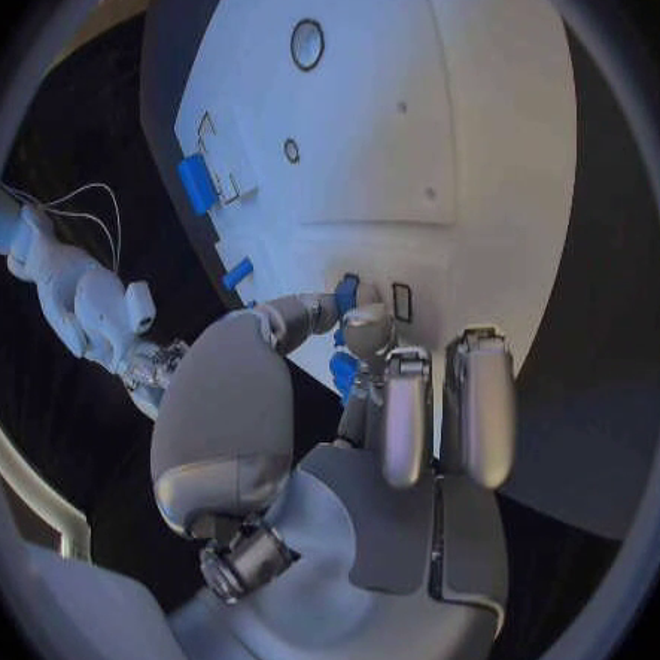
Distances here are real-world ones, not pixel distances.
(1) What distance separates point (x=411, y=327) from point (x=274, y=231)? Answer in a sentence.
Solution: It's about 13.5 centimetres.
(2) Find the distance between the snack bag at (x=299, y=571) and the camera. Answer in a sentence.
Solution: I can't tell, because I don't see any snack bag.
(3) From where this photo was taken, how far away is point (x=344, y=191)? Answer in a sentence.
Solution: It's 10.2 centimetres away.
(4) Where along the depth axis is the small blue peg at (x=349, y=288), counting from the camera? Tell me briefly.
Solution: Maybe 12.9 centimetres.
